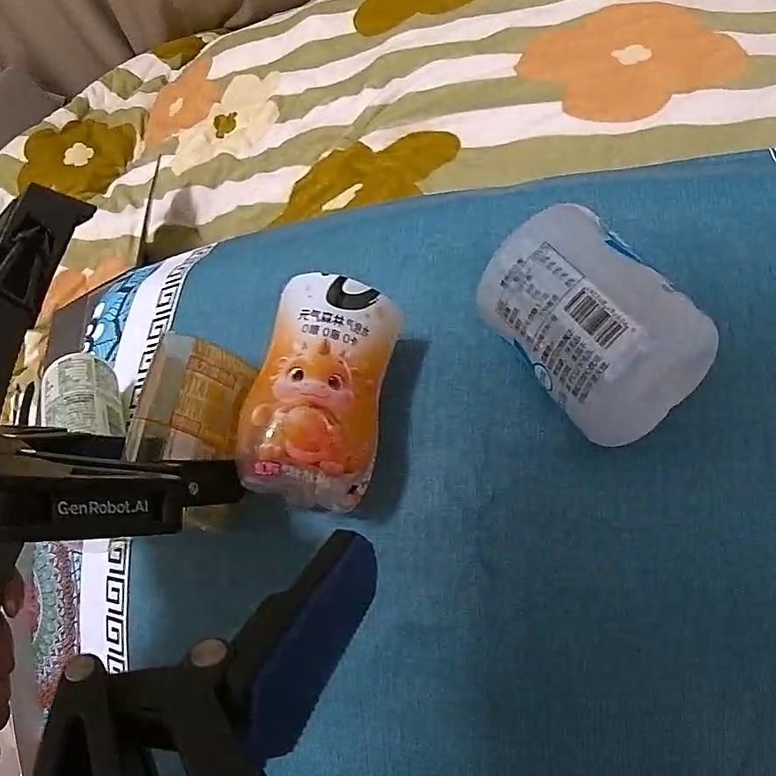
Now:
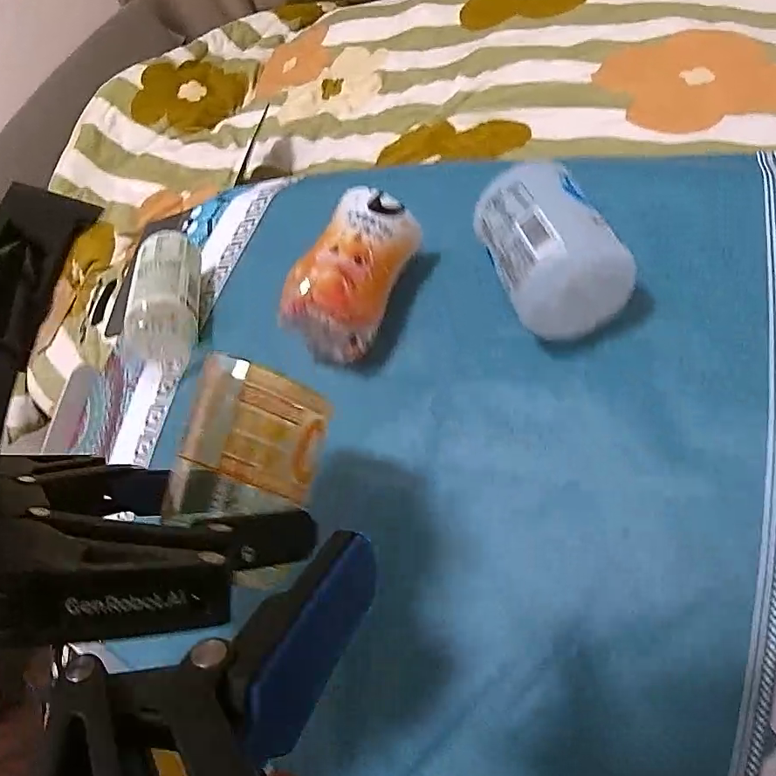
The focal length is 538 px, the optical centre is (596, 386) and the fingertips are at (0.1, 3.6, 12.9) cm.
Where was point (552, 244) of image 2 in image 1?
[628, 338]
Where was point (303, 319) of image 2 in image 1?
[279, 481]
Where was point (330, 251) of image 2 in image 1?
[292, 378]
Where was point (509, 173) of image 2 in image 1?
[519, 228]
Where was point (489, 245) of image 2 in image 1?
[519, 338]
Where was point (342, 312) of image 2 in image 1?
[331, 462]
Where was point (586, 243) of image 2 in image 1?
[667, 324]
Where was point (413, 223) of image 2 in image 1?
[391, 310]
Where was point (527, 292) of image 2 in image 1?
[597, 407]
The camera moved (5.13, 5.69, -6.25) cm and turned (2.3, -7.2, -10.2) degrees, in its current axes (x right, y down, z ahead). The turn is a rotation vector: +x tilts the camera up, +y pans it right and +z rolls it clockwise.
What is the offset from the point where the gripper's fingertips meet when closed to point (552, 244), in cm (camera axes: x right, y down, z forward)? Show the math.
Same point in image 1: (628, 338)
Lens distortion: small
Corrected for the turn = (628, 338) rotated by (-2.3, 7.2, 10.2) degrees = (702, 372)
Shift in x = 702 − 552 = 150 px
Pixels from centre = 702 − 596 = 106 px
Depth = (focal length × move right − pixels from centre × move ahead) ÷ shift = (538 × 5.13 − 106 × (-6.25)) ÷ 150 = (2759.94 − (-662.5)) ÷ 150 = 3422.44 ÷ 150 = 22.8 cm
Right of the camera ≈ -1.9 cm
Down from the camera ≈ -6.2 cm
From the fingertips = (right, down, depth) − fingertips = (-1.9, -6.2, 22.8) − (0.1, 3.6, 12.9) = (-2.0, -9.8, 9.9) cm
Between the fingers? no
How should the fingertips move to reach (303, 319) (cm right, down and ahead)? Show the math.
Same point in image 1: (279, 481)
Lens distortion: too large to triangulate
Depth ≈ 24.8 cm
Right of the camera ≈ -15.2 cm
Down from the camera ≈ -3.5 cm
From the fingertips = (right, down, depth) − fingertips = (-15.2, -3.5, 24.8) − (0.1, 3.6, 12.9) = (-15.3, -7.1, 11.9) cm
Between the fingers? no
